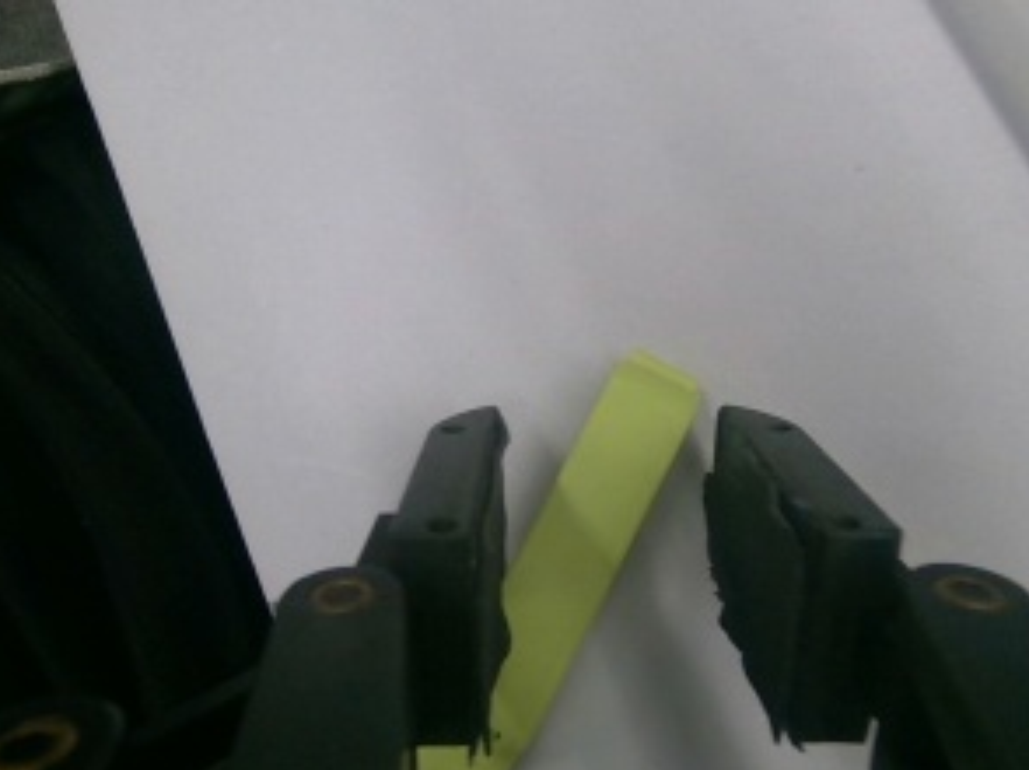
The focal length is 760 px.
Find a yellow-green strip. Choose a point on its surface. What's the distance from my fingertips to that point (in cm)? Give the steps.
Where the fingertips would meet: pixel (601, 464), depth ≈ 11.2 cm
Yellow-green strip: pixel (561, 575), depth ≈ 10.1 cm
Forward = object depth - fingertip depth = 10.1 - 11.2 = -1.1 cm
Right of the fingertips ≈ -0.6 cm
Down from the fingertips ≈ 1.4 cm
Distance = √(forward² + right² + down²) = √((-1.1)² + (-0.6)² + 1.4²) = 1.9 cm
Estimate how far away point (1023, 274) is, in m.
0.113
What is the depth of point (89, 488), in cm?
16.9
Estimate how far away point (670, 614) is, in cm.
10.9
